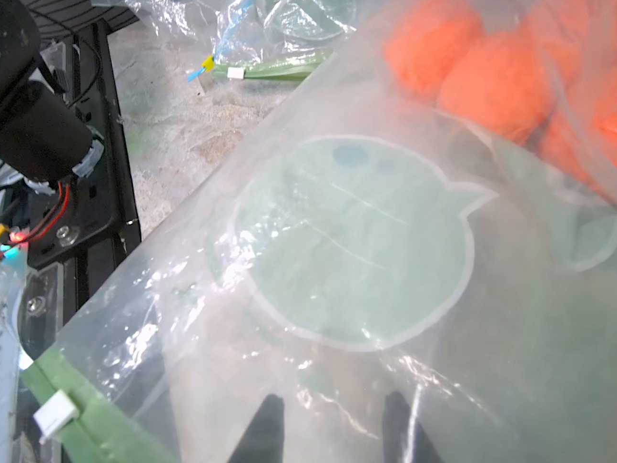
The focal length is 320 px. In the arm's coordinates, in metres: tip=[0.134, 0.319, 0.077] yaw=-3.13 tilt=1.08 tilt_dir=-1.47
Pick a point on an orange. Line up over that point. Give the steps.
Orange: pixel (433, 36)
Where the gripper would land: (353, 432)
Gap right in the picture ≈ 0.067 m
Gap up in the picture ≈ 0.205 m
Picture right, in the arm's axes = (cos(yaw), sin(yaw)) = (cos(-3.13), sin(-3.13)) = (-1.000, -0.012)
Picture up, in the arm's axes = (-sin(yaw), cos(yaw)) = (0.012, -1.000)
Move = gap right × picture right + gap up × picture up = 0.067 × (-1.000, -0.012) + 0.205 × (0.012, -1.000) = (-0.065, -0.206) m
Goal = tip + move = (0.134, 0.319) + (-0.065, -0.206) = (0.069, 0.113) m
Distance to move = √((-0.065)² + (-0.206)²) = 0.216 m
Lined up already (within 0.02 m)? 0.216 ≥ 0.02, so no
